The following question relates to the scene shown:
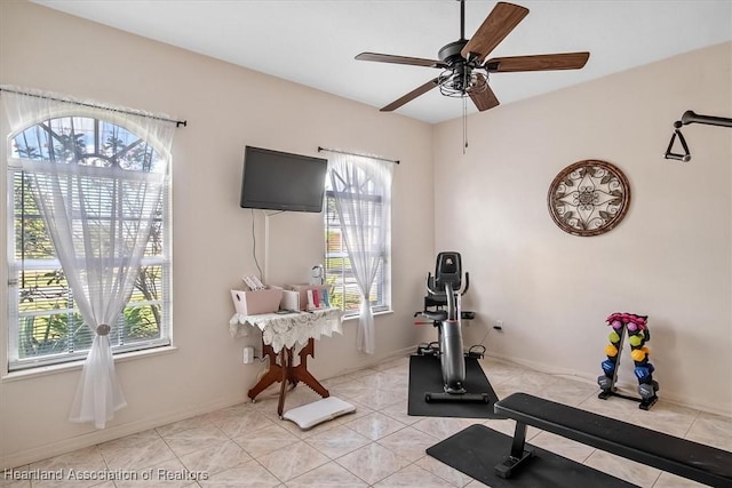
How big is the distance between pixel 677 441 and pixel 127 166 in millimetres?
3880

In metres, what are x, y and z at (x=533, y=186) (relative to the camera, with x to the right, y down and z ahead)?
(1.87, -0.64, 4.51)

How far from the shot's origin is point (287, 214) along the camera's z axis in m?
3.96

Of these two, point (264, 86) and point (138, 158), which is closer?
point (138, 158)

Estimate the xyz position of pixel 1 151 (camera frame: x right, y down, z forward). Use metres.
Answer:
(-2.32, -0.59, 2.58)

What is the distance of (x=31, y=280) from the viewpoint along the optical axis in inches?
107

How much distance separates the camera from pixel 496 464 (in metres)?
2.59

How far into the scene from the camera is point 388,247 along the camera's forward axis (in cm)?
499

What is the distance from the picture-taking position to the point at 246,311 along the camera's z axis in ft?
11.2

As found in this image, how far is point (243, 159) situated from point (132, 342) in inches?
69.0

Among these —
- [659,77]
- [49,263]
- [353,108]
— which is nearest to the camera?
[49,263]

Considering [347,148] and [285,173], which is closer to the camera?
[285,173]

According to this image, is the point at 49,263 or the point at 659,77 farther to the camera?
the point at 659,77

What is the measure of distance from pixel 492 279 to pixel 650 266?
1632 millimetres

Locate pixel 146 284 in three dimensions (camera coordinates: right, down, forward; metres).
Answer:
(-1.73, 0.32, 3.20)

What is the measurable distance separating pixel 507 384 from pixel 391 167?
2.73 metres

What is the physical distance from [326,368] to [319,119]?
2.62m

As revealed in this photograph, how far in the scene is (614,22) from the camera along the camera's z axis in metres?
2.97

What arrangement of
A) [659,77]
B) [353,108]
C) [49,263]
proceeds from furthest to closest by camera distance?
1. [353,108]
2. [659,77]
3. [49,263]

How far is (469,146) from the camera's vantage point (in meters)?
5.12

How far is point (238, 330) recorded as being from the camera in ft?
11.8

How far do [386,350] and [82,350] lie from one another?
10.1 ft

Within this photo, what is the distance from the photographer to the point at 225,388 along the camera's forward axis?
11.6ft
